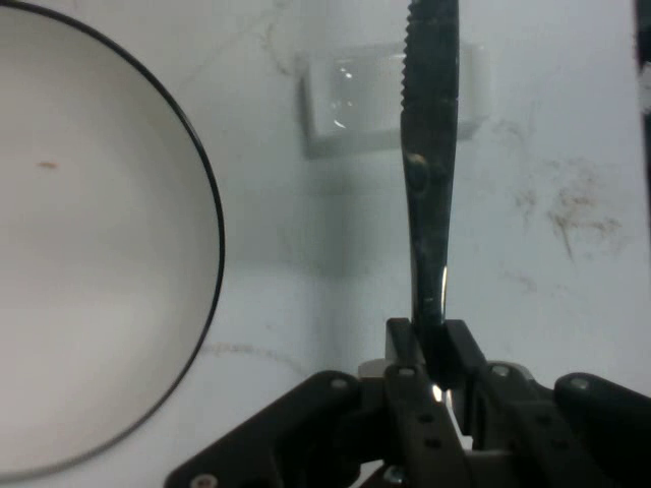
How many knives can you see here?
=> Just one
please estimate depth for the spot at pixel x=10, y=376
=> 9.6 inches
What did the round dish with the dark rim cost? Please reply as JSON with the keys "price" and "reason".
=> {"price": null, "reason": "The photo can't show what the dish cost."}
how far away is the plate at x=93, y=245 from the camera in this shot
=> 9.6 inches
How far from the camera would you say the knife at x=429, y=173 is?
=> 6.3 inches
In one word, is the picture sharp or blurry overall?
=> Blurry
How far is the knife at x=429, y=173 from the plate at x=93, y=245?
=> 5.8 inches
